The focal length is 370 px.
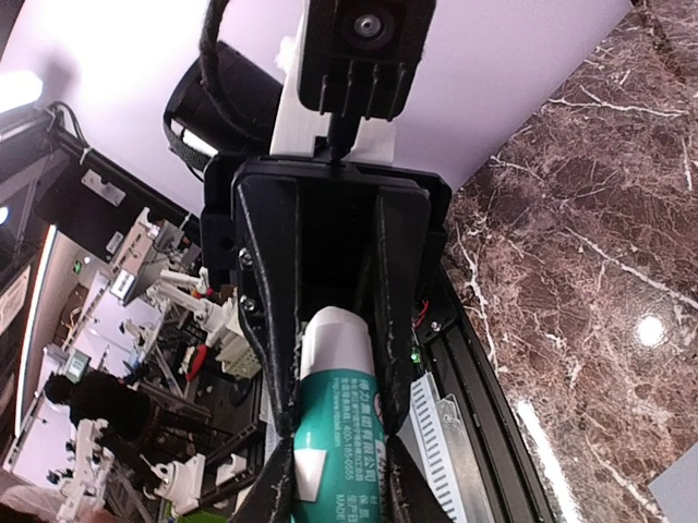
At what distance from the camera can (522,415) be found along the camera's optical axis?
0.340 meters

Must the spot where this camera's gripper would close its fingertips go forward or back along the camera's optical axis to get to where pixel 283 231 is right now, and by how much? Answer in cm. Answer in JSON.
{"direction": "forward", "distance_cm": 1.8}

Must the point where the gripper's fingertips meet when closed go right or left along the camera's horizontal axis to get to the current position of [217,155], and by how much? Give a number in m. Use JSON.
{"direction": "left", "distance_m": 0.048}

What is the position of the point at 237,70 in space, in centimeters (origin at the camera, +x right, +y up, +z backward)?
(-5.5, 10.4, -18.0)

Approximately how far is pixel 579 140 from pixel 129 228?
0.910 m

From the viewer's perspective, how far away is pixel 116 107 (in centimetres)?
57.3

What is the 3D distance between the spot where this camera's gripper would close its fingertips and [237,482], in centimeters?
76.7

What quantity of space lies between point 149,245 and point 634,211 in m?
0.977

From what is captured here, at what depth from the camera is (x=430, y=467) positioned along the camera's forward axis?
38.8cm

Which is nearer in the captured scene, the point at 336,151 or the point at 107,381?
the point at 336,151

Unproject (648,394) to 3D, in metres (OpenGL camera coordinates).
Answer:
(0.277, -0.119, -0.240)

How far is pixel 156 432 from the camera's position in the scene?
2.280 metres

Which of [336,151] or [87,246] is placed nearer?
[336,151]

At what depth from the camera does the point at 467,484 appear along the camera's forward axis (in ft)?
1.107

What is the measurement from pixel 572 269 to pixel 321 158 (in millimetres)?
372

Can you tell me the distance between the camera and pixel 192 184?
67.3cm

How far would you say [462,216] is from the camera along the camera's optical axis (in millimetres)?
616

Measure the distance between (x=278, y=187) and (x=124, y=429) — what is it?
2.611 metres

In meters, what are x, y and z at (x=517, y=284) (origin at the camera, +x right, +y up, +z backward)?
(0.230, -0.029, -0.444)

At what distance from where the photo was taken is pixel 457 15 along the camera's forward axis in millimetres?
530

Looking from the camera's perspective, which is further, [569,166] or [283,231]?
[569,166]

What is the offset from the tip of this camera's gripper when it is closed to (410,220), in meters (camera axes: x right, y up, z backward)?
(0.023, 0.066, -0.028)

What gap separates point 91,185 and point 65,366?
2.797 meters

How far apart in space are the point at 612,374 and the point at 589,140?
349 mm

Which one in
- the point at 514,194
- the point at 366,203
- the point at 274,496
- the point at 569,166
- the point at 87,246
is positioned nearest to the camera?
the point at 274,496

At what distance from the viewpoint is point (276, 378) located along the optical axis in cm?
8.6

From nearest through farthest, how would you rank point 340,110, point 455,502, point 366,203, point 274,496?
point 274,496, point 340,110, point 366,203, point 455,502
